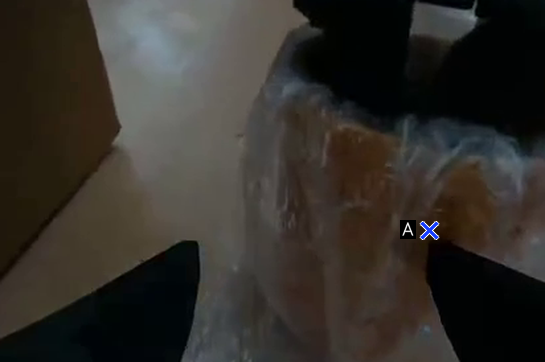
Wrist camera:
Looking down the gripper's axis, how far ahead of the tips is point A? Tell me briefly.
About 0.8 centimetres.
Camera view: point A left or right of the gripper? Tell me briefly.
Right, judging by the image.
